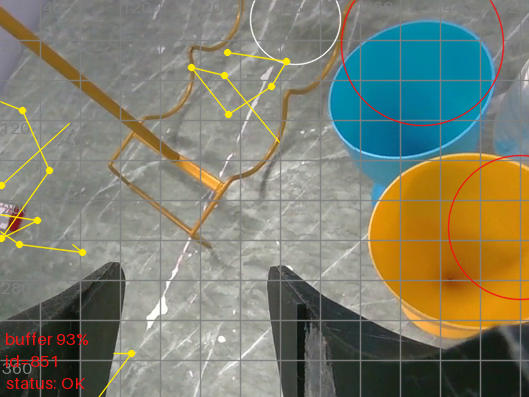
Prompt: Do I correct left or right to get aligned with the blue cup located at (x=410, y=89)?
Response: Right

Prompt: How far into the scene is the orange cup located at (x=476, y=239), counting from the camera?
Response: 9.6 inches

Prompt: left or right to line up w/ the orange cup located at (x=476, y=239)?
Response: Right

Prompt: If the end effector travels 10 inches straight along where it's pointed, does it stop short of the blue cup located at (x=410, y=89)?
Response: No

